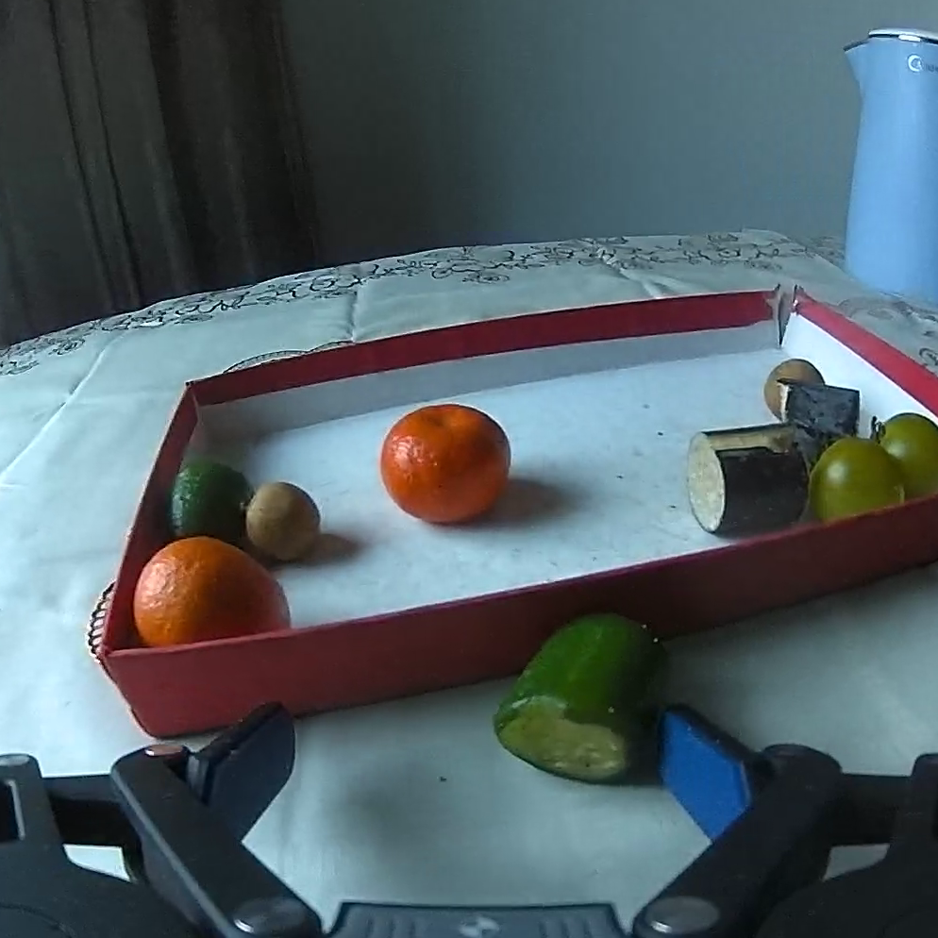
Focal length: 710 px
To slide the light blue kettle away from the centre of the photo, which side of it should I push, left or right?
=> Left
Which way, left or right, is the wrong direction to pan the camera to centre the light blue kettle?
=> Left
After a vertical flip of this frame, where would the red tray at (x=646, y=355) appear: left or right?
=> Right
